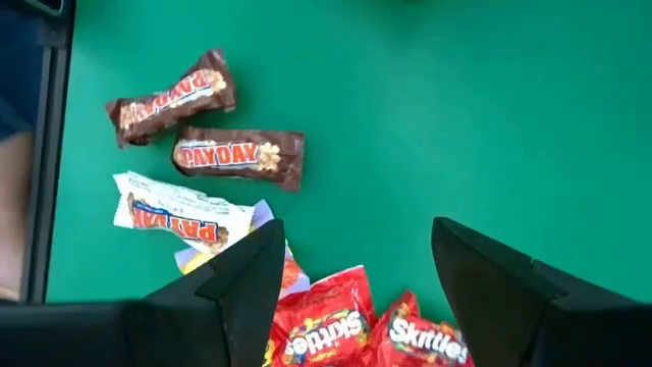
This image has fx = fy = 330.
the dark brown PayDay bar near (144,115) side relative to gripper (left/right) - Left.
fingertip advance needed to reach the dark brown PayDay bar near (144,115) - 12.6 centimetres.
